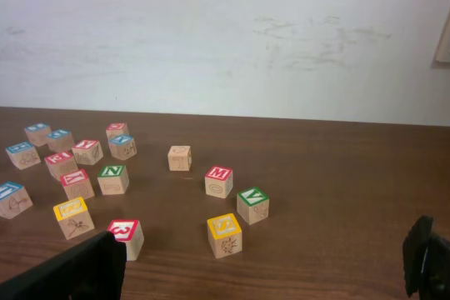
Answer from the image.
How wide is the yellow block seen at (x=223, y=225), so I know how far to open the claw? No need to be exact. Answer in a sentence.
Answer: It's about 3 centimetres across.
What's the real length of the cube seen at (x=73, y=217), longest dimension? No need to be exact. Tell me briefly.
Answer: Probably 4 centimetres.
